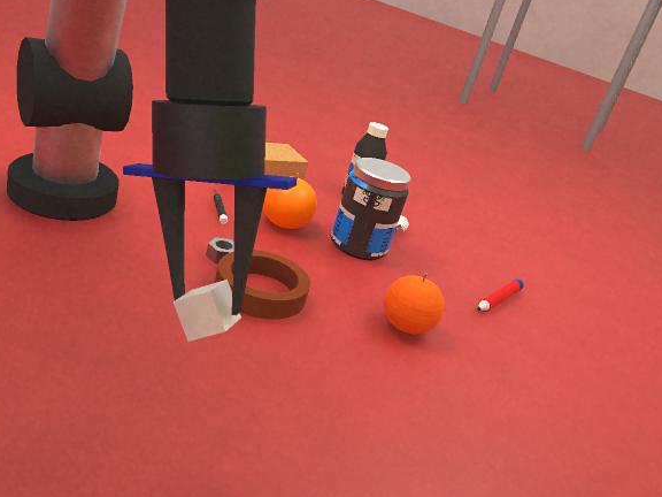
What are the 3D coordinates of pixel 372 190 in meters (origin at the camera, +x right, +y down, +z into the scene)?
(0.053, -0.073, 0.828)

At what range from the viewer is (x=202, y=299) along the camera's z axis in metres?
0.465

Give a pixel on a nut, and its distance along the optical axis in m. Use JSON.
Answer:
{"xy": [218, 249], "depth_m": 0.760}

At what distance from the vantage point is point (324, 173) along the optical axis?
1.126 meters

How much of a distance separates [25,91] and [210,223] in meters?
0.259

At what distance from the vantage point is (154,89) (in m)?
1.276

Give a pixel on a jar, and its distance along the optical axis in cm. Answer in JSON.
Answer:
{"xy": [370, 208], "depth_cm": 83.6}

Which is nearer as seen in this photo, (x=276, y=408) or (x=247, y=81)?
(x=247, y=81)

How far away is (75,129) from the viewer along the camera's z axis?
0.730 m

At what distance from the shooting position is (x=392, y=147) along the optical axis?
1369mm

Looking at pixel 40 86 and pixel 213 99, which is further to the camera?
pixel 40 86

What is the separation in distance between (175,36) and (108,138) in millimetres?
632

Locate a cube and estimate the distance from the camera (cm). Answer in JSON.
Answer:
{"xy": [206, 311], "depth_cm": 46.6}

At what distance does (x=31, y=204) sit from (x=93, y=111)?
127mm

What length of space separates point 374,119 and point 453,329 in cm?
85.2

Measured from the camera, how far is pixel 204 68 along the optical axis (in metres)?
0.414

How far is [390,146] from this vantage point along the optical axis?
1371mm

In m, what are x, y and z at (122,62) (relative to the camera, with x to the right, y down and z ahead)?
(-0.230, -0.205, 0.732)

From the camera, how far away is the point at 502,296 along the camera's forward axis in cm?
86.2

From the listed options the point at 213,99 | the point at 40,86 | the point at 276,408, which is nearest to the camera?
the point at 213,99
